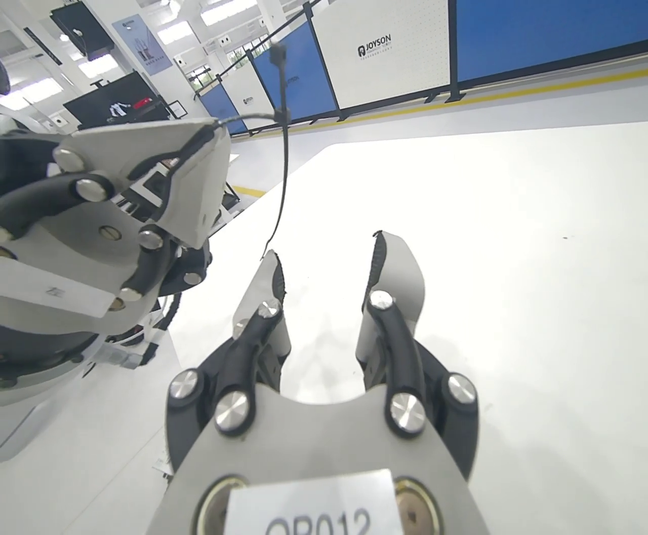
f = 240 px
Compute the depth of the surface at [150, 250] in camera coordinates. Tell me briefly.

It's about 92 mm away.

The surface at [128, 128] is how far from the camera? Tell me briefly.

It's about 81 mm away.

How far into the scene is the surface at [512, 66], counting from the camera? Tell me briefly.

Around 1609 mm.

